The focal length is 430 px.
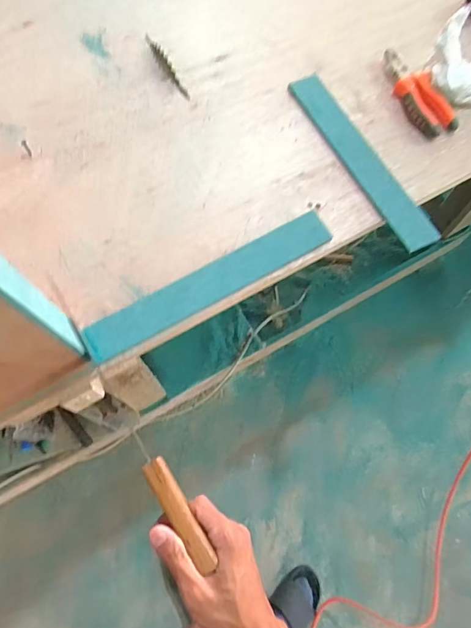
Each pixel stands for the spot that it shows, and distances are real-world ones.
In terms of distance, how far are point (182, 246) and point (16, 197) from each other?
253mm

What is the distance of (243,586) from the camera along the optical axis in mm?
382

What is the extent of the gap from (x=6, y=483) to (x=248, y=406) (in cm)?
67.4

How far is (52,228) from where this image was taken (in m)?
0.605

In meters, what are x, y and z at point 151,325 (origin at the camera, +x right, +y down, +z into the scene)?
(-0.108, 0.015, 0.548)

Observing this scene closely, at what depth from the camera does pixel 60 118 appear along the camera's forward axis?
67.5 cm

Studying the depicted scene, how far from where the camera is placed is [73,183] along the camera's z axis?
0.631m

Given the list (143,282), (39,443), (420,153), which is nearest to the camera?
(143,282)

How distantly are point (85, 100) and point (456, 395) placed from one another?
1.266m

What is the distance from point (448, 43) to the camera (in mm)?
658

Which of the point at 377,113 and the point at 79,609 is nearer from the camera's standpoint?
the point at 377,113

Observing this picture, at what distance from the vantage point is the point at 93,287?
57.7 centimetres

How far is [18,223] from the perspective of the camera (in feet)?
1.978

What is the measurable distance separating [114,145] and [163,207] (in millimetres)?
138

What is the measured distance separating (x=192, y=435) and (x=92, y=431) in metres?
0.307

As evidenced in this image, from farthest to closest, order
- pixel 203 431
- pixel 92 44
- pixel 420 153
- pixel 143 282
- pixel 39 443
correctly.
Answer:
pixel 203 431, pixel 39 443, pixel 92 44, pixel 420 153, pixel 143 282

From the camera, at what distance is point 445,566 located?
1229mm

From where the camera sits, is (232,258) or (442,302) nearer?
(232,258)

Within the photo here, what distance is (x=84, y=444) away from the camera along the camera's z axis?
108.8 centimetres

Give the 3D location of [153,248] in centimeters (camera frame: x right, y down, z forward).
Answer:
(-11.5, -9.2, 59.8)

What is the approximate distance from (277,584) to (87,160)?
111.4cm

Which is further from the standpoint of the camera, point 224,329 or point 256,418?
point 256,418

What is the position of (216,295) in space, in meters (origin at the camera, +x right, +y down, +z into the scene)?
(-0.026, -0.025, 0.567)
